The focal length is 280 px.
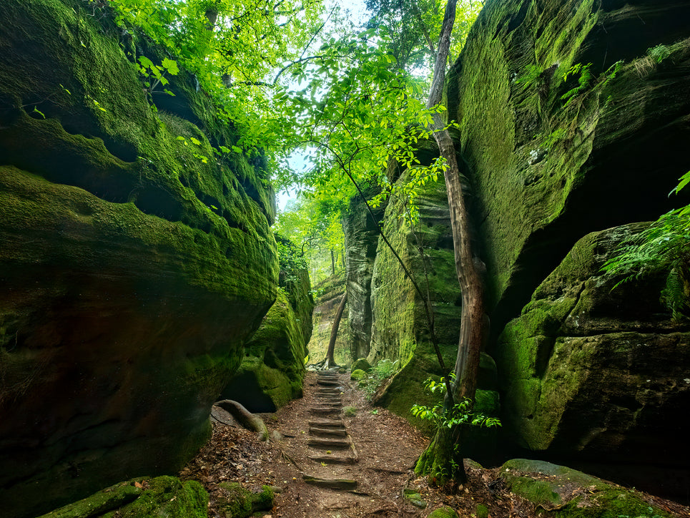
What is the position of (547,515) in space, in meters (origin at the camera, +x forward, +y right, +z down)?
(4.38, 3.13, 3.97)

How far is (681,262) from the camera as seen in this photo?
3.65 m

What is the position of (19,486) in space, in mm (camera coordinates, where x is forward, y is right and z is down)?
(2837, -3447, 2411)

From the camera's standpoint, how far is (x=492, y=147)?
9.28 metres

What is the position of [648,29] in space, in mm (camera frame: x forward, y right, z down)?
(5495, 5753, -4355)

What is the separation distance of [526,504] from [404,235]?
7.99 metres

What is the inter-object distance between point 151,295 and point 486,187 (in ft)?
32.0

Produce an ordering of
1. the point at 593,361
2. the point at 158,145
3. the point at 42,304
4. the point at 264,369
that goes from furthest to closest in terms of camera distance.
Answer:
1. the point at 264,369
2. the point at 593,361
3. the point at 158,145
4. the point at 42,304

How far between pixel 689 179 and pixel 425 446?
23.5 feet

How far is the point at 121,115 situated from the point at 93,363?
324 centimetres

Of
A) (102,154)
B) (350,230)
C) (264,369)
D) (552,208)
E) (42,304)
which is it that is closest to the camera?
(42,304)

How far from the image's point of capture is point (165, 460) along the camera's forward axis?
4.46m

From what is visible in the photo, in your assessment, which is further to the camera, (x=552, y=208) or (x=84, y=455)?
(x=552, y=208)

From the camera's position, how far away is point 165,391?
174 inches

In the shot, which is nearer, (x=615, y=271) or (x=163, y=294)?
(x=163, y=294)

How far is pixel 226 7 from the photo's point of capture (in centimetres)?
817

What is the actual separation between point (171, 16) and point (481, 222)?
9359 millimetres

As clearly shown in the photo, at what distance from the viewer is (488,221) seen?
918 centimetres

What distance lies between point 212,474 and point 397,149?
8493 mm

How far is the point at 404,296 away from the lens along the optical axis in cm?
1082

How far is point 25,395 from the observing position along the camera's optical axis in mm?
2842

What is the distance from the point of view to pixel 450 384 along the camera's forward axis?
20.0 ft
